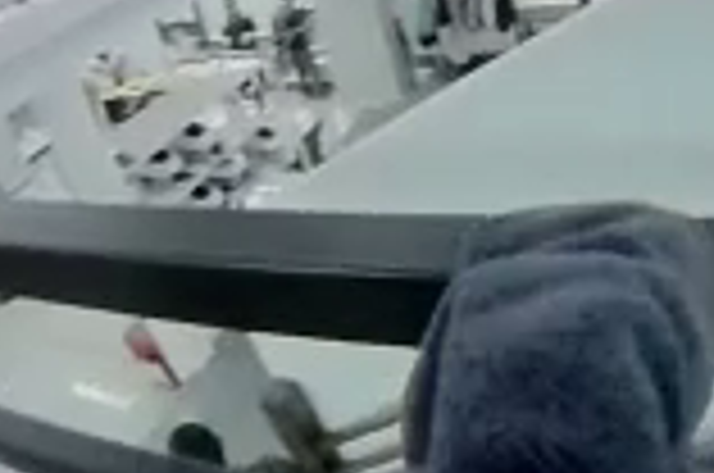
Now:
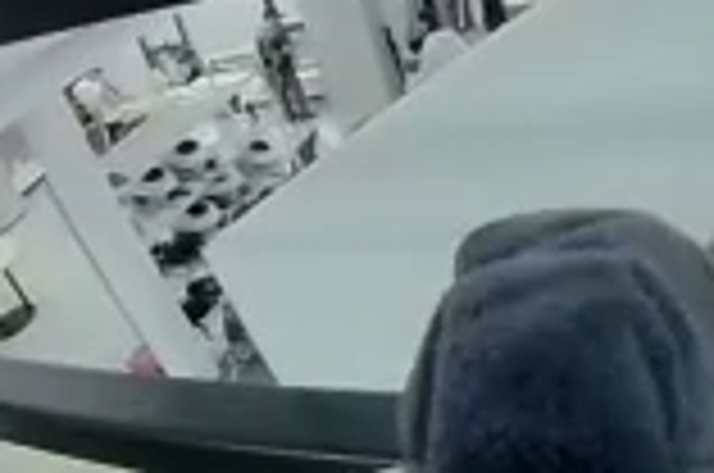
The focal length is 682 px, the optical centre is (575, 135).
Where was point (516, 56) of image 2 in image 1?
[531, 78]
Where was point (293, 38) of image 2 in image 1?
[306, 21]
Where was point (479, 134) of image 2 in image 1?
[473, 158]
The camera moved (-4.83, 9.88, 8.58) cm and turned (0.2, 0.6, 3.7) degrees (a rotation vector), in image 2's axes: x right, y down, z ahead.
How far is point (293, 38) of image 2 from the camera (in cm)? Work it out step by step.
Same point in image 1: (306, 21)
Lens distortion: too large to triangulate
Depth by eye ≈ 842.1 cm
